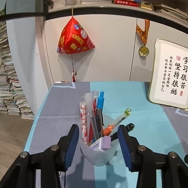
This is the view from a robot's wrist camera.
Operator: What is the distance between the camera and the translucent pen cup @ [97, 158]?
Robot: 16.6 cm
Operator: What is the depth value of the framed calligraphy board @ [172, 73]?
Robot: 30.7 cm
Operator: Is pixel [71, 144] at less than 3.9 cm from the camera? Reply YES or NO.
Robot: NO
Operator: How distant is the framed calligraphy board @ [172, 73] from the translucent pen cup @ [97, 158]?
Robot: 36.6 cm
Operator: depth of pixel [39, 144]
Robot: 23.1 cm
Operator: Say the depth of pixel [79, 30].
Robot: 44.1 cm
